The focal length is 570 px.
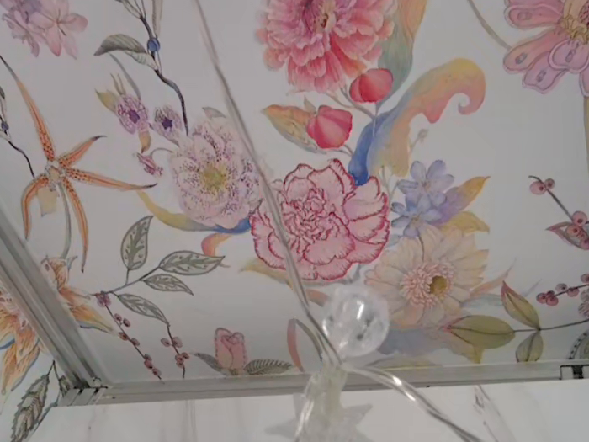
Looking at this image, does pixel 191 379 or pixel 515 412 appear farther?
pixel 191 379

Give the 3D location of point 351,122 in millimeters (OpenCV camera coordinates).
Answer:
(51, -82, 544)

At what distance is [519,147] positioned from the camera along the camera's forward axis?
0.516 metres

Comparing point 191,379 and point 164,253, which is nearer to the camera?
point 164,253

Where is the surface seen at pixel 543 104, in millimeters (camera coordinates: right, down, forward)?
(206, -86, 496)

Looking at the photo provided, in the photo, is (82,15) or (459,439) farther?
(82,15)

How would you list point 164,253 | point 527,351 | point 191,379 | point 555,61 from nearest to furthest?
point 555,61 < point 527,351 < point 164,253 < point 191,379

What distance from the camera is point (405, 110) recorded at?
526 mm

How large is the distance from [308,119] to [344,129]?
0.035m

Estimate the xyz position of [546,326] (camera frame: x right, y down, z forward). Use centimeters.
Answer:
(26.2, 10.6, 59.4)

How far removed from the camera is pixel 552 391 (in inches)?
20.38

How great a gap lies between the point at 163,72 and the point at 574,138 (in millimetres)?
376

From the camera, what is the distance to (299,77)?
0.537 meters

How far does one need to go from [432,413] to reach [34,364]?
0.540 meters

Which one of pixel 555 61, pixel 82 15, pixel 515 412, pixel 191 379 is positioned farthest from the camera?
pixel 191 379

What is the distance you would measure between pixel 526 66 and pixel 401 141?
0.114 m

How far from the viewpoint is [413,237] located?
1.914 feet

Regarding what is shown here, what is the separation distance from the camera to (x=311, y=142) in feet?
1.845

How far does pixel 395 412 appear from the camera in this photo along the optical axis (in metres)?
0.553

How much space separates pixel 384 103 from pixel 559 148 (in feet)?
0.505

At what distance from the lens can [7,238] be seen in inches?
28.23

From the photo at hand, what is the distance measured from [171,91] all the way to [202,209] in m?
0.123

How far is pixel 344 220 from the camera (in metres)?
0.595
